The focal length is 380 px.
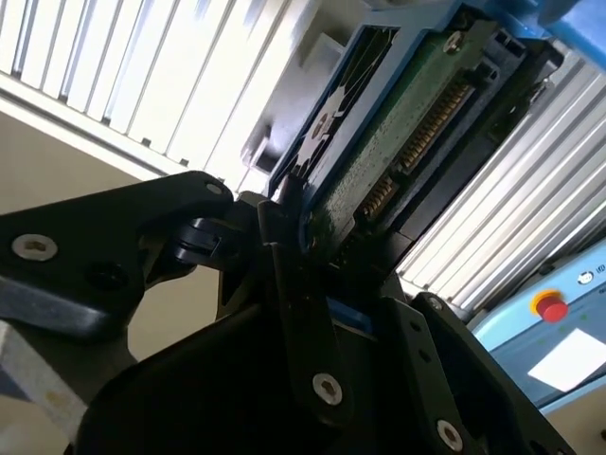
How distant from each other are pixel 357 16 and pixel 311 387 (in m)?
0.323

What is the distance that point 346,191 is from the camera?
118 millimetres

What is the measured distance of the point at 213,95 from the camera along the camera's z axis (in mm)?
347

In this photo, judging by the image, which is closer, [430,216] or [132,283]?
[132,283]

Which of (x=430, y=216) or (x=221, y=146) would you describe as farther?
(x=221, y=146)

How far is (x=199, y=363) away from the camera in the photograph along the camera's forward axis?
68mm

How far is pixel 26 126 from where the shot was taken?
0.361 metres

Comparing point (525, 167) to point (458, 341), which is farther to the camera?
point (525, 167)

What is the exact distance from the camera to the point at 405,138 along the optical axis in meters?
0.100

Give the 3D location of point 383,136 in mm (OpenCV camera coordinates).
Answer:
(24, -26, 111)

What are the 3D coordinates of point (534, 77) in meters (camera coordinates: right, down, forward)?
(0.054, -0.034, 0.086)

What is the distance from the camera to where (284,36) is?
32.3 cm

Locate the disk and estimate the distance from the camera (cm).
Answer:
(398, 142), 10.3 cm

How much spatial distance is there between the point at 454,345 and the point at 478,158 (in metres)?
0.052

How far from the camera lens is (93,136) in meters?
0.368

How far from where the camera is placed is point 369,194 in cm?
10.6

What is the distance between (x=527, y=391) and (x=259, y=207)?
0.540 meters

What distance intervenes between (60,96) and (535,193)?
486 mm
